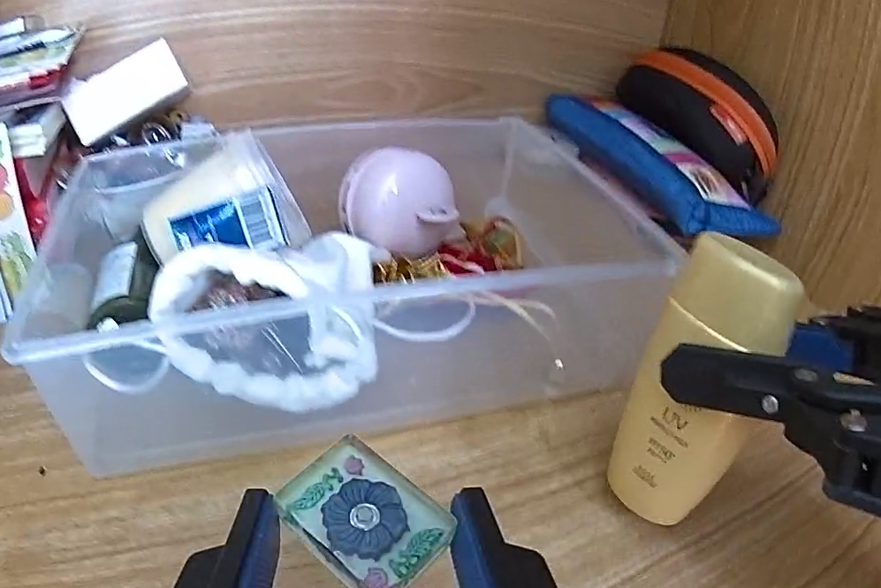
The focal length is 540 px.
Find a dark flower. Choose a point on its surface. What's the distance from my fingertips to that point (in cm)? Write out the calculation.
Where the fingertips would meet: pixel (366, 509), depth ≈ 13.1 cm
Dark flower: pixel (365, 520), depth ≈ 11.8 cm
Forward = object depth − fingertip depth = 11.8 − 13.1 = -1.3 cm
Right of the fingertips ≈ 0.0 cm
Down from the fingertips ≈ -0.1 cm
Total distance = √(forward² + right² + down²) = √((-1.3)² + 0.0² + (-0.1)²) = 1.3 cm
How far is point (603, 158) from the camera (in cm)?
37.3
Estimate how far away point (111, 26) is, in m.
0.284
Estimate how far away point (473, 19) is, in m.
0.358
